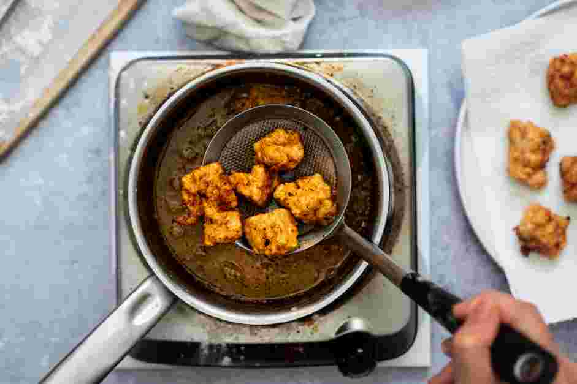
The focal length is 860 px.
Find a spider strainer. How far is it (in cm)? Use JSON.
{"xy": [311, 164], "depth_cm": 69.8}
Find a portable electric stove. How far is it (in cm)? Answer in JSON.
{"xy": [355, 307], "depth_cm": 69.4}
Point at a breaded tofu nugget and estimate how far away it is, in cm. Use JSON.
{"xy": [529, 153], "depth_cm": 72.6}
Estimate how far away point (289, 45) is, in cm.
74.2
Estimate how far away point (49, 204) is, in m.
0.778
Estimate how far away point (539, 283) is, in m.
0.743
